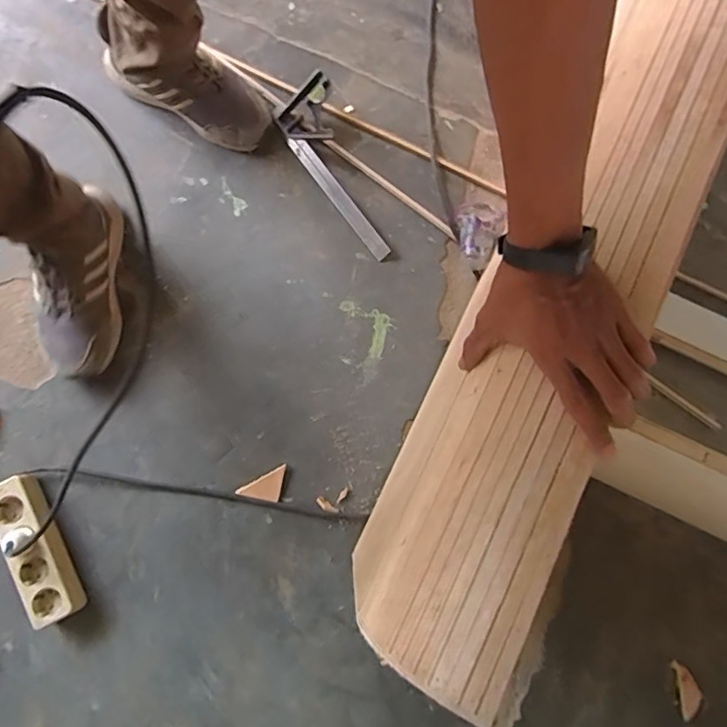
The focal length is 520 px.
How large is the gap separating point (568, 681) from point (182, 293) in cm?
78.1

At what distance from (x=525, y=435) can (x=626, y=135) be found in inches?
11.50

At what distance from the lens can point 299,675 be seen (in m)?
0.72

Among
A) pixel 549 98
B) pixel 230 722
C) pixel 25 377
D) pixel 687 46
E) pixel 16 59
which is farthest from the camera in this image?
pixel 16 59

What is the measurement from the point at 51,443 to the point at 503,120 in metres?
0.73

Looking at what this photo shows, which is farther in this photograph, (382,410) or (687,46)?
(382,410)

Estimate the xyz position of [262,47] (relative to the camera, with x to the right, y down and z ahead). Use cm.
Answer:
(-17.1, -53.4, 85.8)

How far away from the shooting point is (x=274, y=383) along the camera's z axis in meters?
0.78

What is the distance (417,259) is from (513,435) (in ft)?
1.48

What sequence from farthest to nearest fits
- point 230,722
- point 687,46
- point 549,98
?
point 230,722 → point 687,46 → point 549,98

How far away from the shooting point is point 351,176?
823 millimetres

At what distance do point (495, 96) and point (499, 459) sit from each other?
0.26m

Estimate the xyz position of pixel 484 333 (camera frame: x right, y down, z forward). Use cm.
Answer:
(10.7, -2.7, 45.6)

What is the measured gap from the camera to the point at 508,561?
0.39 meters

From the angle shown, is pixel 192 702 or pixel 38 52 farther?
pixel 38 52

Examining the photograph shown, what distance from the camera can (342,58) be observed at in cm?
85.8

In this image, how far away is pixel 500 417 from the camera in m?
0.43

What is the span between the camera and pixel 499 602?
38.0 cm

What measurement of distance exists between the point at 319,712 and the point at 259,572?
201mm

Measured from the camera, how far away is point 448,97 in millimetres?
858

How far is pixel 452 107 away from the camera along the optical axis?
85.6cm

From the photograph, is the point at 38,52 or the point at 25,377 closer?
the point at 25,377

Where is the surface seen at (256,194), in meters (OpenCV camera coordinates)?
(-0.172, -0.272, 0.819)
